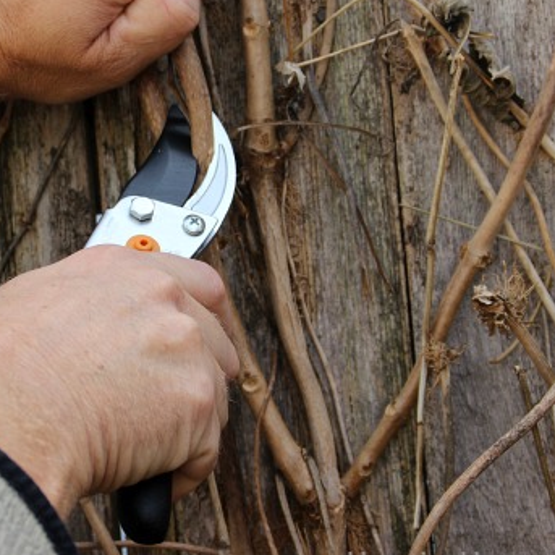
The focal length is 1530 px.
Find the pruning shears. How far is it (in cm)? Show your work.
Position in the image: (169, 232)
Endpoints: (139, 542), (182, 112)
Span in pixels = sqrt((182 - 139)**2 + (542 - 112)**2) = 432 px
Physical span ~ 18.4 cm
Distance from the camera = focal length * physical span / span in pixels = 1530 * 18.4 / 432 = 65.2 cm
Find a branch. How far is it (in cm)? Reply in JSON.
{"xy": [525, 423], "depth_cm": 60.2}
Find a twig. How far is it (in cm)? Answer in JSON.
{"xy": [272, 212], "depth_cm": 72.7}
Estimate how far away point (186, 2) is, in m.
0.677
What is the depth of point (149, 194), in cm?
66.0
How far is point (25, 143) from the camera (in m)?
0.752
